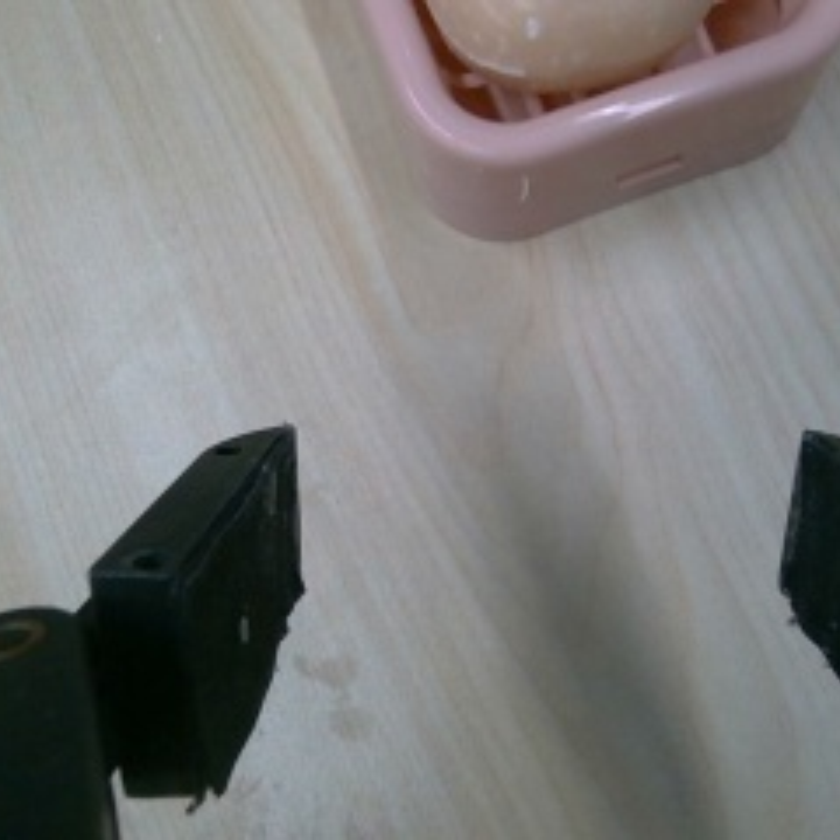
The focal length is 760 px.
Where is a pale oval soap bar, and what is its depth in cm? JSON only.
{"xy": [544, 43], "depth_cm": 12.7}
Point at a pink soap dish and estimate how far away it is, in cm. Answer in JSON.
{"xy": [533, 162], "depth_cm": 13.0}
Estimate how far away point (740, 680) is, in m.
0.148
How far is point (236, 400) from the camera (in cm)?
16.0
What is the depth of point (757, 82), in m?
0.129
